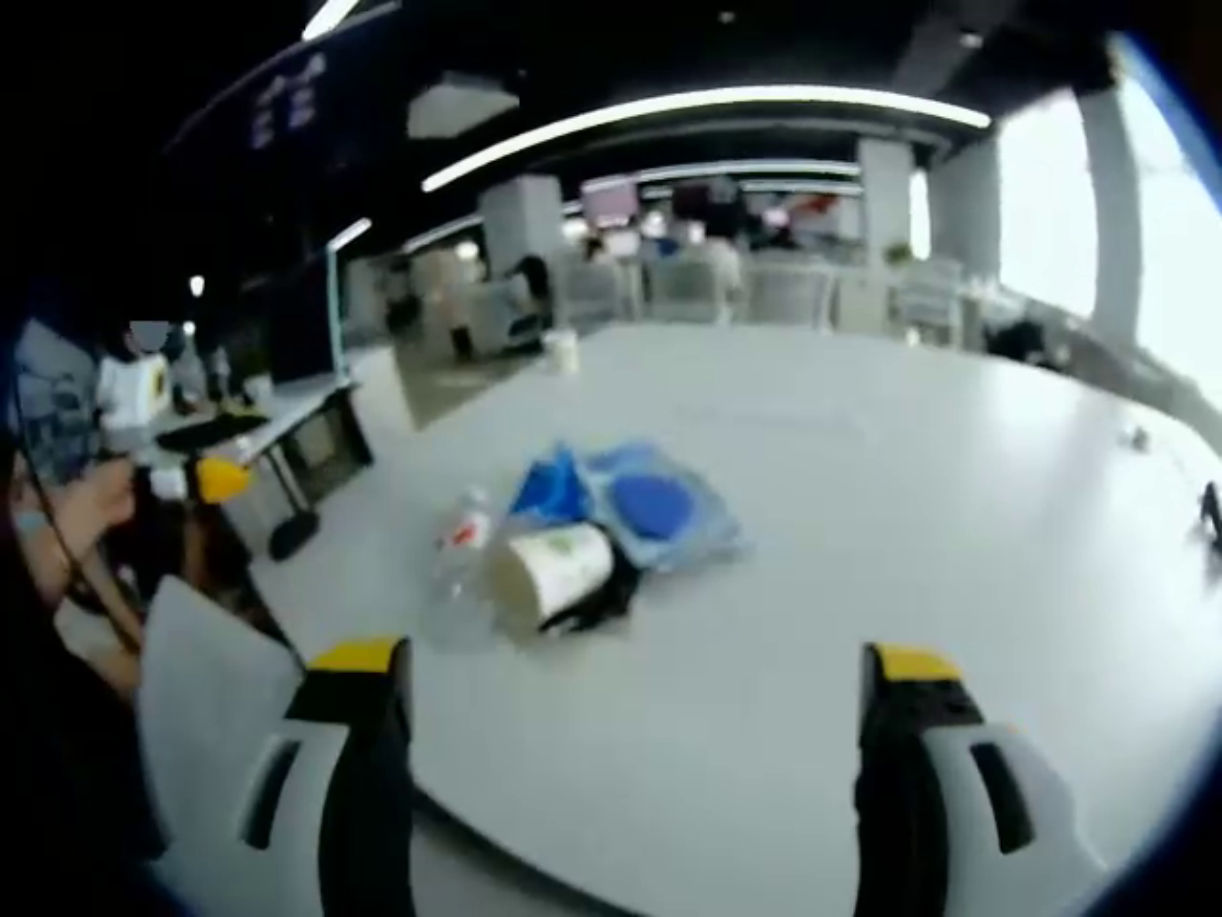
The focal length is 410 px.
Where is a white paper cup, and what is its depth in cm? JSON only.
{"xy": [541, 572], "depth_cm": 27.0}
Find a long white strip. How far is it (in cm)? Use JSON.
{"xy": [485, 153], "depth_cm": 339.9}
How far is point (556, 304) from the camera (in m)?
2.909
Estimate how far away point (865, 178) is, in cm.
361.5
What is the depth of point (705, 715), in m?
0.225
